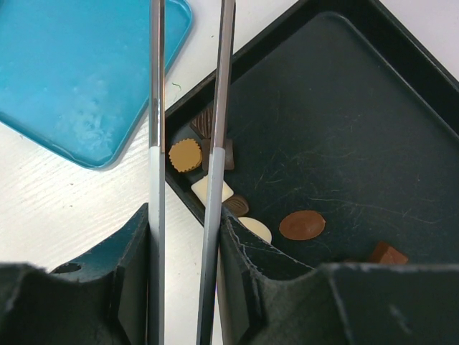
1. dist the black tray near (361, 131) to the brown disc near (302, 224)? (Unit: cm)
10.4 cm or so.
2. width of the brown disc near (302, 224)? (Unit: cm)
roughly 2.4 cm
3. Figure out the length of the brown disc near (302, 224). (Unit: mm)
38 mm.
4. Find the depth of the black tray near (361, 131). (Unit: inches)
Close to 11.0 in.
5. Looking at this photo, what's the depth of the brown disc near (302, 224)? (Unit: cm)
26.2 cm, roughly.
